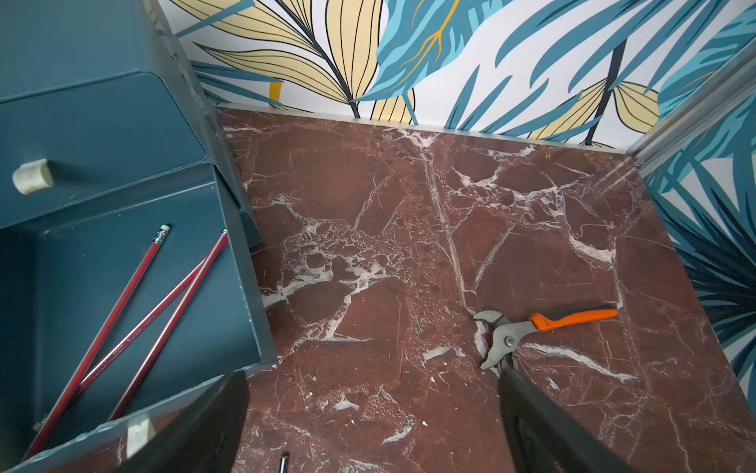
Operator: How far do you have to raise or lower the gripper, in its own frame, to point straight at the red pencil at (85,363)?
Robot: 3.7 in down
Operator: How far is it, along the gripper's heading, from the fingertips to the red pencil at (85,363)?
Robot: 3.2 in
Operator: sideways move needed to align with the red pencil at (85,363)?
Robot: 9.1 in left
